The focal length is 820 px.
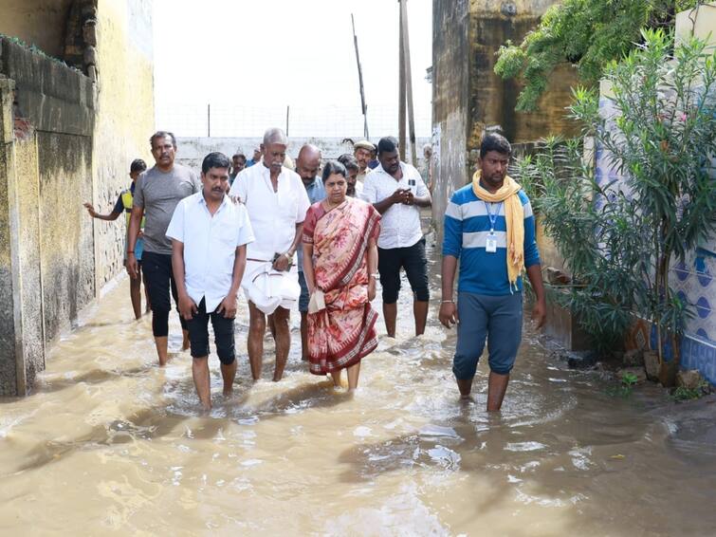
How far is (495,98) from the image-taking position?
12.7 metres

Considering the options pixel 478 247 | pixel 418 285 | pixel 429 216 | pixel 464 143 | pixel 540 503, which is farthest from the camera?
pixel 429 216

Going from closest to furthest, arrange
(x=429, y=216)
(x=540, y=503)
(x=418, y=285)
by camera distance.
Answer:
1. (x=540, y=503)
2. (x=418, y=285)
3. (x=429, y=216)

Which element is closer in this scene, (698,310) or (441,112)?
(698,310)

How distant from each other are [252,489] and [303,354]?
9.41ft

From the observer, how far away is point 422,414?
5.49 m

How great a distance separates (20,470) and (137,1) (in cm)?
1121

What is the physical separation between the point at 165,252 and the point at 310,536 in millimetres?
3569

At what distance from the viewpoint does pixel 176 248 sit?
213 inches

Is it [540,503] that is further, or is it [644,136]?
[644,136]

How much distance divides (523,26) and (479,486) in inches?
387

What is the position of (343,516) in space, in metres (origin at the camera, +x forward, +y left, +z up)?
(3.83, 0.07, -1.16)

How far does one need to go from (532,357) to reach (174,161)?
3486 mm

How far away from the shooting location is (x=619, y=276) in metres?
5.86

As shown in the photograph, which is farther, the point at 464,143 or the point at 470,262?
the point at 464,143

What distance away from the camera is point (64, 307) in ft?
25.0

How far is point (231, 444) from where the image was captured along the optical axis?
4.85 meters

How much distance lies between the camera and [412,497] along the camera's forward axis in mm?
4031

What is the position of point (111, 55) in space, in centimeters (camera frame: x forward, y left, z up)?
(1129, 338, 292)

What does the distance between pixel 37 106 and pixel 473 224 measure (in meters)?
3.69

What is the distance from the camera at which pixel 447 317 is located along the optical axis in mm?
5277

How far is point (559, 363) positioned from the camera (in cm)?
682

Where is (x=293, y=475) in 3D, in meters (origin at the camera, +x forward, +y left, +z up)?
(4.37, 0.34, -1.10)
